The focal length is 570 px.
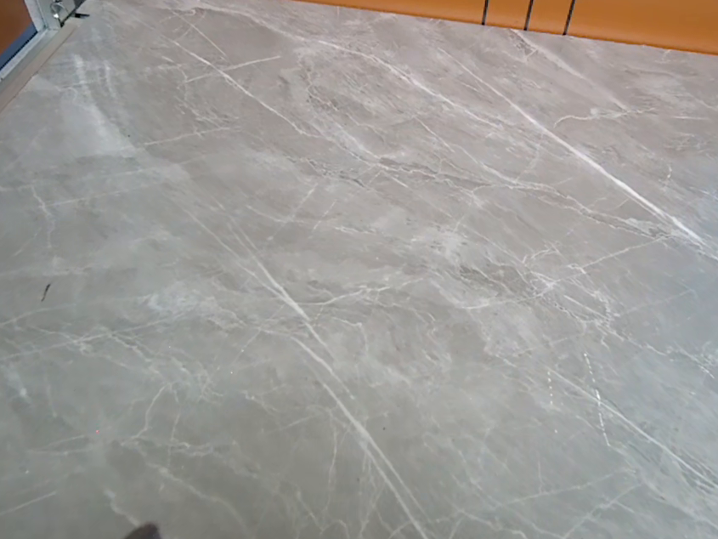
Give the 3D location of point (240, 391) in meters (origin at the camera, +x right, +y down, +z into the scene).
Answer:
(-0.044, 0.044, 0.237)

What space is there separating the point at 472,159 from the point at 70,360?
21.9 cm

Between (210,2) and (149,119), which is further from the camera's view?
(210,2)

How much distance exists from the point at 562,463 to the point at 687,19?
0.413m

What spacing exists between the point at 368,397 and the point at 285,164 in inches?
5.71

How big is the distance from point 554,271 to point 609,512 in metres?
0.111

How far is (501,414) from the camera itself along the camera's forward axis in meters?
0.229

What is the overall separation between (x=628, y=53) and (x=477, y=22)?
0.429ft

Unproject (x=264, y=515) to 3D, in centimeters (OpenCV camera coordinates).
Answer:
(-3.0, 7.7, 20.7)

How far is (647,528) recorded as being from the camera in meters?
0.199

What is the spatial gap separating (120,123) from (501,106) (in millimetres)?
231

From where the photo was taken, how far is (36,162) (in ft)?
1.057

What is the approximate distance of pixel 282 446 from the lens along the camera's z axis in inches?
8.75

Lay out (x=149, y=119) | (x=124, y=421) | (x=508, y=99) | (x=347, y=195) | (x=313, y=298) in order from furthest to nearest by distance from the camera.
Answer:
1. (x=508, y=99)
2. (x=149, y=119)
3. (x=347, y=195)
4. (x=313, y=298)
5. (x=124, y=421)

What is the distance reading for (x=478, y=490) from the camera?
0.209 meters

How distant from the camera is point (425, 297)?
26.7 centimetres

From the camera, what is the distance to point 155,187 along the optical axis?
0.313 meters

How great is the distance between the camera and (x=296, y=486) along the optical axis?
21.3 cm

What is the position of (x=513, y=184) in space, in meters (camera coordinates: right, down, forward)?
(0.091, -0.046, 0.320)

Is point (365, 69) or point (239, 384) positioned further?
point (365, 69)

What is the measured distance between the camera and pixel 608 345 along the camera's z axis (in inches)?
9.80

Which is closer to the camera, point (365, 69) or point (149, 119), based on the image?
point (149, 119)

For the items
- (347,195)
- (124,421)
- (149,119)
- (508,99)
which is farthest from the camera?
(508,99)
